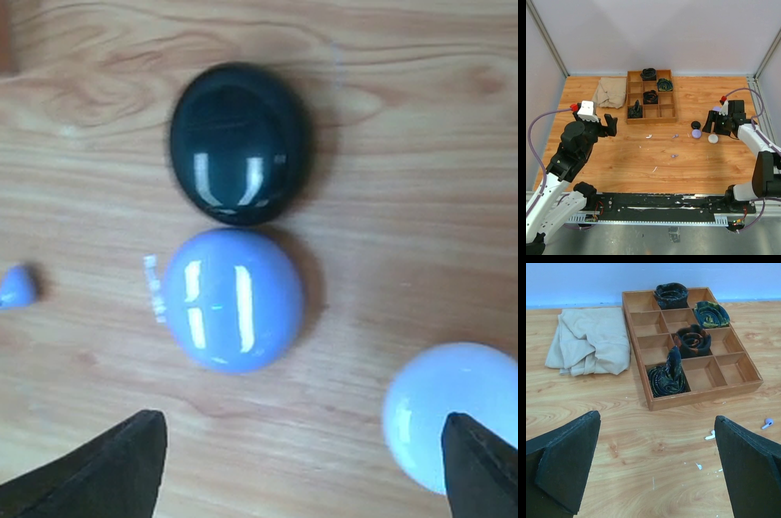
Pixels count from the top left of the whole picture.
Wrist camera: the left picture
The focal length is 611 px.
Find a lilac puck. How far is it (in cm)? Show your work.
Location: (233, 297)
Endpoints: (232, 230), (232, 371)
Size in pixels = 371 - 230 = 141 px
True size: about 4.6 cm
Distance = focal length * true size / size in pixels = 611 * 4.6 / 141 = 19.9 cm
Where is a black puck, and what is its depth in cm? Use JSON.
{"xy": [241, 143], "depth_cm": 18.2}
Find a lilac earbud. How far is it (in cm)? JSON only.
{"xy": [13, 287], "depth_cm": 24.1}
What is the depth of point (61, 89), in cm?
22.3
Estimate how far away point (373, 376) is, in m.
0.209
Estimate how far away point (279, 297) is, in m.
0.193
